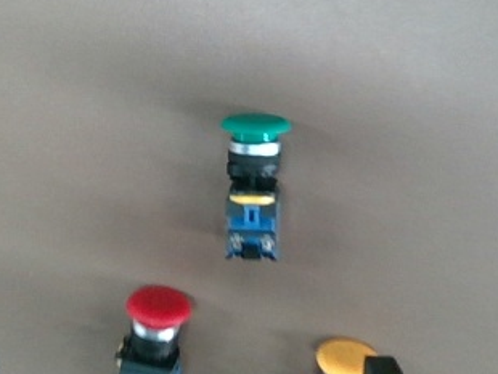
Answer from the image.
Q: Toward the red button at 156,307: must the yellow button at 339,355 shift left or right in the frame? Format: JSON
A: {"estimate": "left"}
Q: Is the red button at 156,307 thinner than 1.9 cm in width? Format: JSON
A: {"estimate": false}
